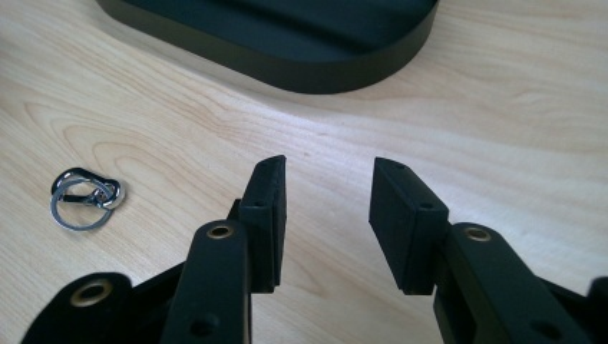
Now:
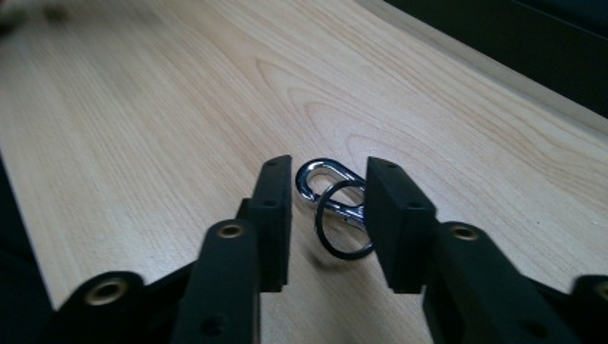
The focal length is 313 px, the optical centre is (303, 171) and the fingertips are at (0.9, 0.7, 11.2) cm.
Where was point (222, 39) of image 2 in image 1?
out of view
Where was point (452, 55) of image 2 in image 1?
[167, 58]
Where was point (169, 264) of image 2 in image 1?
out of view
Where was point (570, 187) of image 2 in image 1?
[229, 136]
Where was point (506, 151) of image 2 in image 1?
[195, 123]
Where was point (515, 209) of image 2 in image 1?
[196, 162]
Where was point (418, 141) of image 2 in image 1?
[140, 134]
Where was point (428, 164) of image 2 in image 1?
[146, 149]
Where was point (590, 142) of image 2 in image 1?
[246, 101]
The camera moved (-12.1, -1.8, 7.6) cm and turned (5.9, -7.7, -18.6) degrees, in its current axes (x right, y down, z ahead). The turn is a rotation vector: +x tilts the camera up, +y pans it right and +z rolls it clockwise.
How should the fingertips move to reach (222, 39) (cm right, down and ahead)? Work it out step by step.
Match in image 1: out of view, so can't triangulate
Depth by eye: about 19.2 cm
Right of the camera = (x - centre x) * depth / focal length = (222 - 303) * 19.2 / 313 = -5.0 cm
Down from the camera = (y - centre y) * depth / focal length = (39 - 171) * 19.2 / 313 = -8.1 cm
Offset = (right, down, depth) - fingertips = (-5.0, -8.1, 19.2) - (0.9, 0.7, 11.2) = (-5.9, -8.8, 8.0) cm
Between the fingers? no
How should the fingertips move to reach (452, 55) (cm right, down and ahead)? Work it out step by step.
Match in image 1: (167, 58)
Lens distortion: small
Without the rotation = (167, 58) rotated by (-5.9, 7.7, 18.6) degrees = (252, 69)
Disparity in x = 252 - 452 = -200 px
Pixels from centre = 252 - 303 = -51 px
Depth = (focal length * move right - pixels from centre * move ahead) / disparity = (313 * (-12.1) - (-51) * 7.6) / (-200) = (-3787.3 - (-387.6)) / (-200) = -3399.7 / (-200) = 17.0 cm
Right of the camera = (x - centre x) * depth / focal length = (452 - 303) * 17.0 / 313 = 8.1 cm
Down from the camera = (y - centre y) * depth / focal length = (55 - 171) * 17.0 / 313 = -6.3 cm
Offset = (right, down, depth) - fingertips = (8.1, -6.3, 17.0) - (0.9, 0.7, 11.2) = (7.2, -7.0, 5.8) cm
Between the fingers? no
